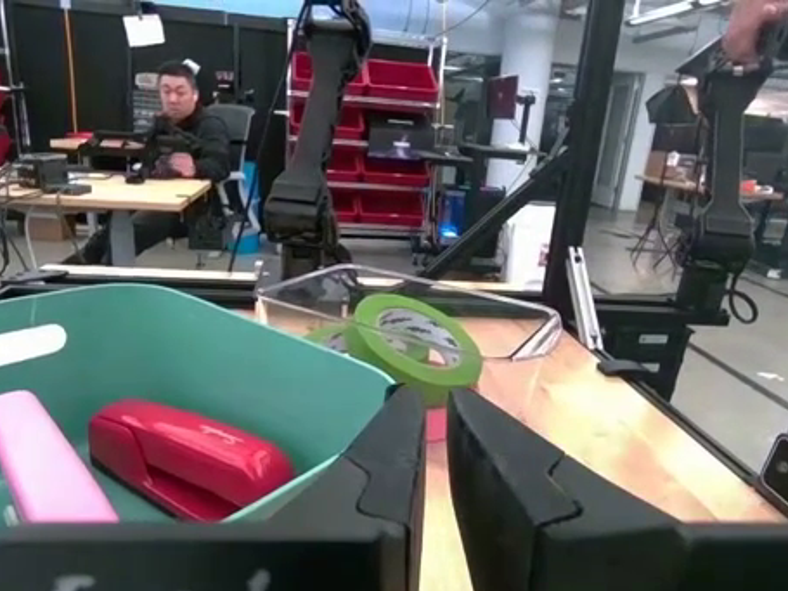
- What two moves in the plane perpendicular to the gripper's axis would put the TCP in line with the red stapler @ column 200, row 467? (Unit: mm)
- 121 mm to the left / 139 mm down
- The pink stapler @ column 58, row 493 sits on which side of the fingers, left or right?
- left
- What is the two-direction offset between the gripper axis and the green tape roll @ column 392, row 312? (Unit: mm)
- 7 mm to the left / 116 mm down
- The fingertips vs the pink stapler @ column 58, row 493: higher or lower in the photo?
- higher
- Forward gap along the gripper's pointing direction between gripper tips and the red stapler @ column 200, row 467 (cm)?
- about 18.1 cm
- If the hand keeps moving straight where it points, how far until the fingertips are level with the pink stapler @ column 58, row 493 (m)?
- about 0.122 m
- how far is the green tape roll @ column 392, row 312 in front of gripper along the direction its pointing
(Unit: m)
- about 0.387 m
